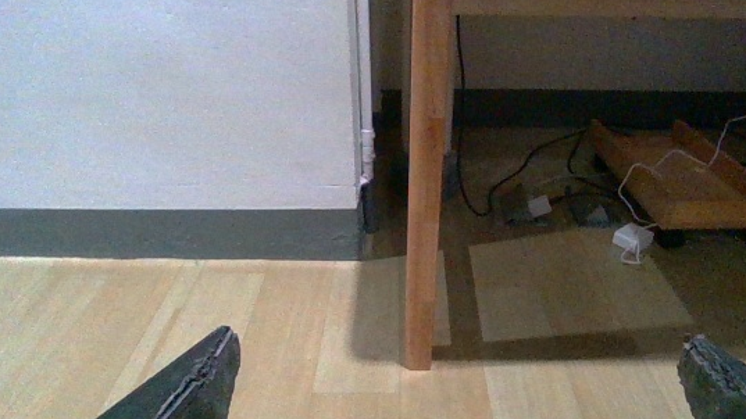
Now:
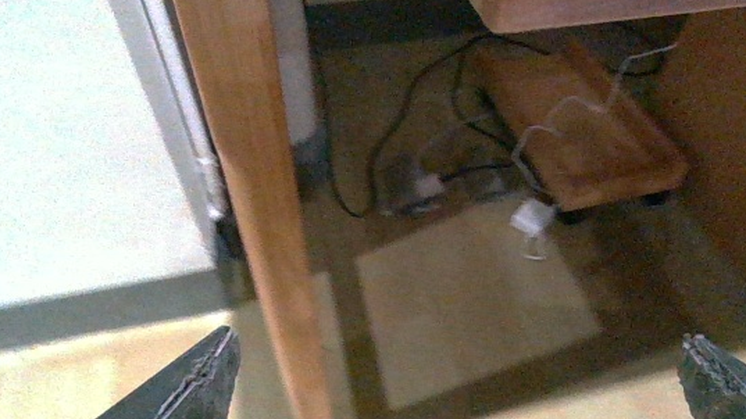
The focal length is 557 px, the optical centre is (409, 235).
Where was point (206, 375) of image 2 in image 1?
on the gripper
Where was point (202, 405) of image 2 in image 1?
on the gripper
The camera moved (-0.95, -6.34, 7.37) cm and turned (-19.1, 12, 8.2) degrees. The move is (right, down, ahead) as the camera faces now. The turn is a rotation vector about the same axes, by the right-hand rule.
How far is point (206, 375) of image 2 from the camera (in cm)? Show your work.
In image 1: it moves with the camera, so can't triangulate
Depth by eye: about 8.5 cm
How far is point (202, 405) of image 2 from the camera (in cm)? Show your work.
In image 1: it moves with the camera, so can't triangulate
Depth by eye: about 8.5 cm
